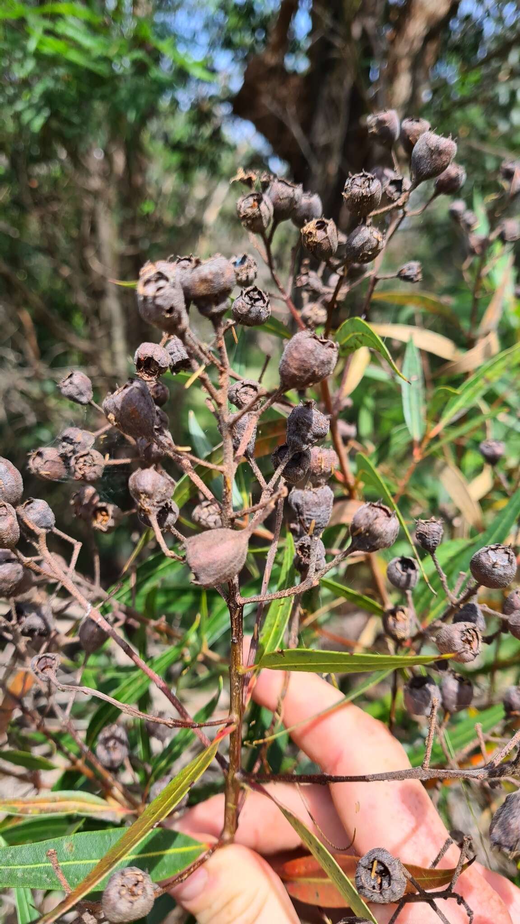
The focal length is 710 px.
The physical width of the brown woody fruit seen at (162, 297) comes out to 1.0cm.
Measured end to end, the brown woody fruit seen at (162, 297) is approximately 1.4cm.
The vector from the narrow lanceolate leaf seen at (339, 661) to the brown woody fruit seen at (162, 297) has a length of 8.8cm.
